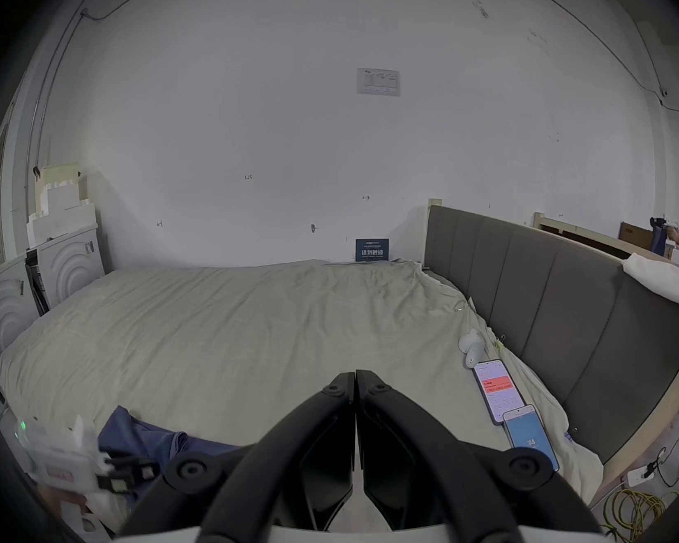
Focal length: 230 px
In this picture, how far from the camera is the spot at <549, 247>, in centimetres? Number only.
33.9

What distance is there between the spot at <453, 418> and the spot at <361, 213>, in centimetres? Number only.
100.7

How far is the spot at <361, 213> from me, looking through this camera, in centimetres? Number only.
116.3

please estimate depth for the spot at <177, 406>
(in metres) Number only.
0.351

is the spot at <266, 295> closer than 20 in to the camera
no

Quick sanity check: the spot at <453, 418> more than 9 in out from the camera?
yes

